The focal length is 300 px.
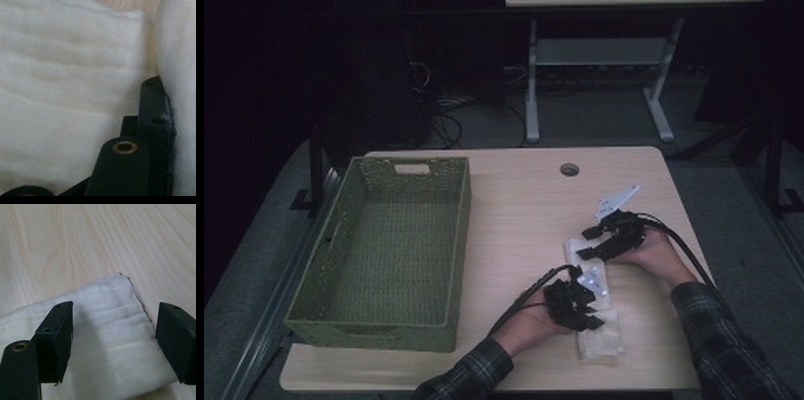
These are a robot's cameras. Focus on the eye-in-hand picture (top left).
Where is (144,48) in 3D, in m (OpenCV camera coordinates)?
(0.016, -0.017, 0.100)

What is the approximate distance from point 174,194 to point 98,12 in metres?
0.081

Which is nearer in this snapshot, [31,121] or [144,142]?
[144,142]

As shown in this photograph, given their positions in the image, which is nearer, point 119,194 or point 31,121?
point 119,194

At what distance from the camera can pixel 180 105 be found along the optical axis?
86 millimetres

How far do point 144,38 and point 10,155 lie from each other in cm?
6.2

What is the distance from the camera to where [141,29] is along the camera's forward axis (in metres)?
0.105

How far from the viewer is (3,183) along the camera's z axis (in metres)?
0.109

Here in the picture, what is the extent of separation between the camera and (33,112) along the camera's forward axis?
0.381 ft

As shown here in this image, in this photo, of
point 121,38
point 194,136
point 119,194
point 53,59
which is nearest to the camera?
point 119,194

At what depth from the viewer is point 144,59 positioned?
99 millimetres

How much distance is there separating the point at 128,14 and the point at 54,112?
4.8cm

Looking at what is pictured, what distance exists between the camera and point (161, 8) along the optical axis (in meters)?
0.109

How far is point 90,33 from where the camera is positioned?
0.388 ft

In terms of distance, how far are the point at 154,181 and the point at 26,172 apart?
50 mm

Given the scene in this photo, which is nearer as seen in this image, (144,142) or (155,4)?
(144,142)

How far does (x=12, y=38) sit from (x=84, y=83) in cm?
4.3

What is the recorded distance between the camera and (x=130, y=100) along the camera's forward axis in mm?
95

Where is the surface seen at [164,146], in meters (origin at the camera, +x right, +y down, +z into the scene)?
(0.017, 0.012, 0.074)

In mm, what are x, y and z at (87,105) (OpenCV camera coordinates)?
(-3, 2, 98)

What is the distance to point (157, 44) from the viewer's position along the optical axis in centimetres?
10.1

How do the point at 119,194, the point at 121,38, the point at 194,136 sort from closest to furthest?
the point at 119,194, the point at 194,136, the point at 121,38

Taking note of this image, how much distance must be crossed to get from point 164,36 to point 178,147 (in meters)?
0.040
